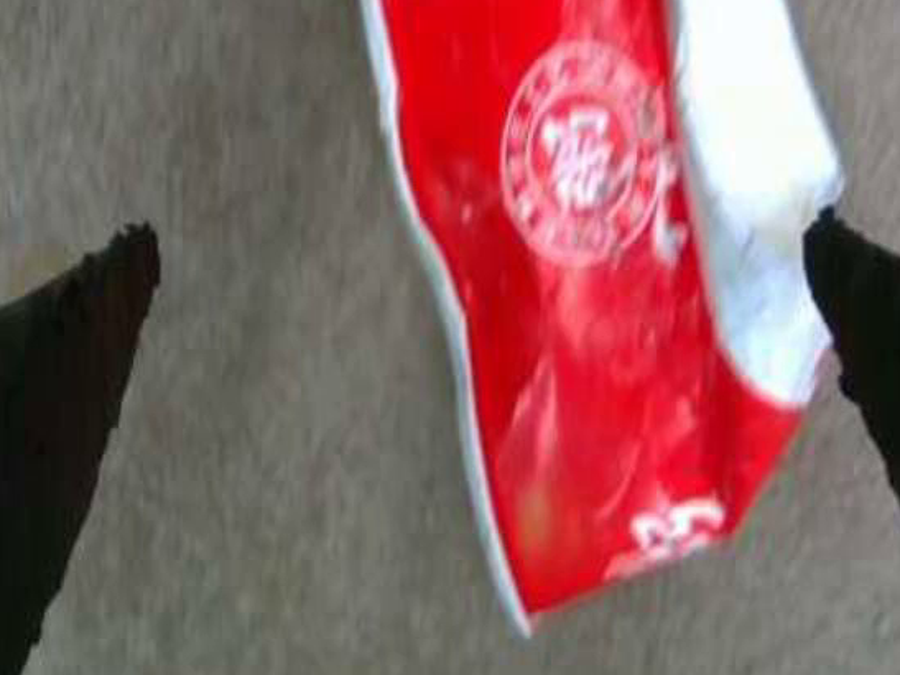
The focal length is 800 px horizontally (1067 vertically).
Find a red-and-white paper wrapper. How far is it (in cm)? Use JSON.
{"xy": [614, 155], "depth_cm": 18.3}
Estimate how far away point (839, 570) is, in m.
0.20
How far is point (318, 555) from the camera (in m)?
0.24
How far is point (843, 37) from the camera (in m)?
0.20
